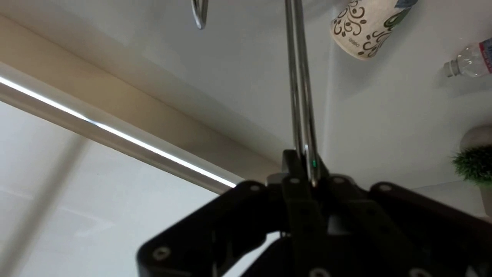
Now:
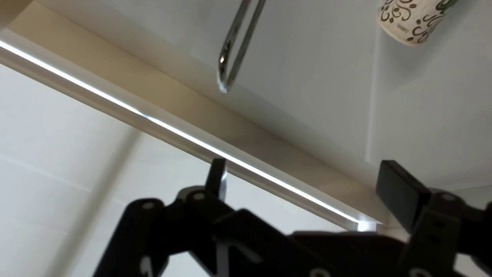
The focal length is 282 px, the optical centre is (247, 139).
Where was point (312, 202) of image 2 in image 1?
hidden
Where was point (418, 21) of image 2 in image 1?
[368, 37]
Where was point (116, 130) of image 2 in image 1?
[59, 137]
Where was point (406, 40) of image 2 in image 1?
[357, 54]
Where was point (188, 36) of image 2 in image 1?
[139, 38]
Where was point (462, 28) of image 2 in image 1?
[407, 44]
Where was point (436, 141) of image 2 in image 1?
[384, 146]
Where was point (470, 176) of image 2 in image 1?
[413, 178]
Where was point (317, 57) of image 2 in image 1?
[274, 65]
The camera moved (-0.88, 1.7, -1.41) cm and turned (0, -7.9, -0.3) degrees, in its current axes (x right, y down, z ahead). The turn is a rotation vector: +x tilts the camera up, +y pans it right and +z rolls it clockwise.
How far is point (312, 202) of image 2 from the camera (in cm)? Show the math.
In image 1: hidden, so can't triangulate
Depth by eye ≈ 97.3 cm
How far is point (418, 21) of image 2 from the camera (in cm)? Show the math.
In image 1: (368, 37)
Lens distortion: small
Without the rotation = (368, 37) rotated by (0, 7.9, 0.3) degrees = (418, 30)
Parallax in y = 30 − 21 = 9 px, too small to triangulate
Depth by eye ≈ 37.7 cm
